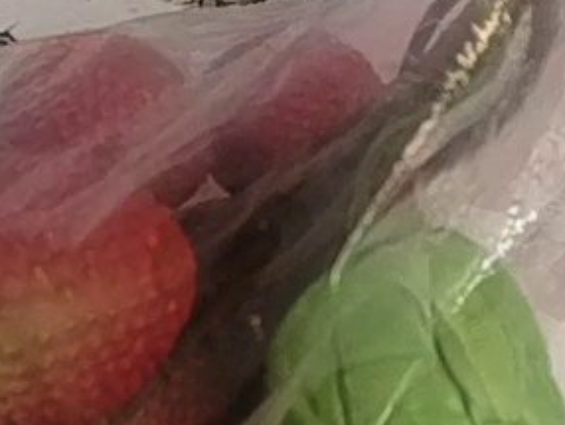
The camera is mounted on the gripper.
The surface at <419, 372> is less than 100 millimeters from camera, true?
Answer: Yes
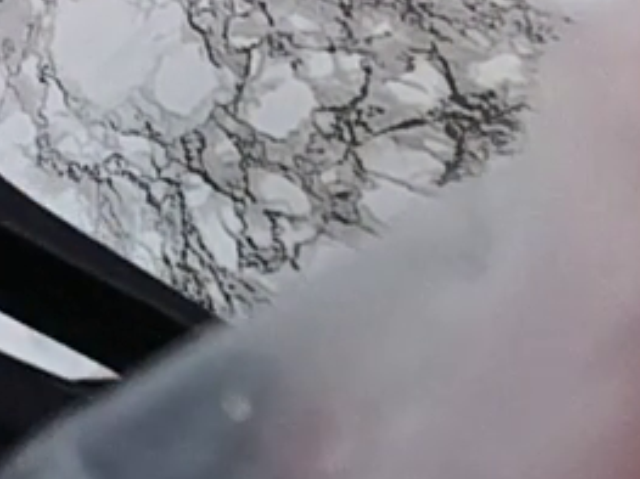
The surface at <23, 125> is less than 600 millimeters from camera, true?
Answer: Yes
